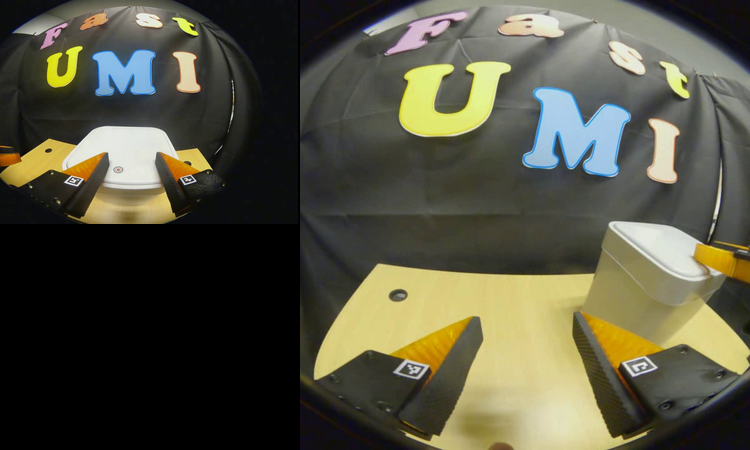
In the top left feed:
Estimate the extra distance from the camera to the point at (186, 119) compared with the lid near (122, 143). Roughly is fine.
It's 394 mm deeper.
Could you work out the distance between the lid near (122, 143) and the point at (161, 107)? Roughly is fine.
About 384 mm.
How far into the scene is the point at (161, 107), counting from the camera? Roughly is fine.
The camera is 554 mm from the point at (161, 107).
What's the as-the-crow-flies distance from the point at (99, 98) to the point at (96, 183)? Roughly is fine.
It comes to 486 mm.
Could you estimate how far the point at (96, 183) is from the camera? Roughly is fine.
About 68 mm from the camera.
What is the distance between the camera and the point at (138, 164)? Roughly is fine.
It's roughly 144 mm from the lens.
